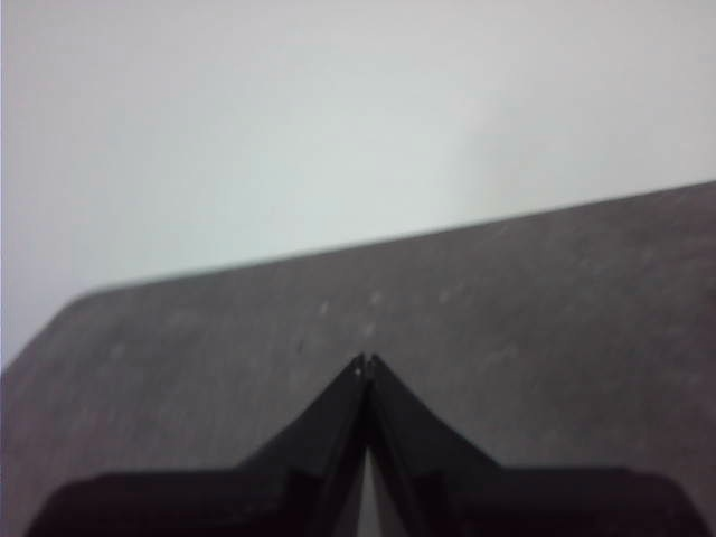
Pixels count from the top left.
A straight line from the surface at (x=126, y=222) to the surface at (x=523, y=413) would be 24.1in long.
From the camera, the surface at (x=126, y=222) is more distant than the surface at (x=631, y=450) by 15.4in.
The photo places the surface at (x=630, y=122) at a depth of 30.4in.
The estimated depth of the surface at (x=613, y=283) from the camera is 22.6in.
From where the picture was taken, the surface at (x=22, y=391) is about 21.2in away.
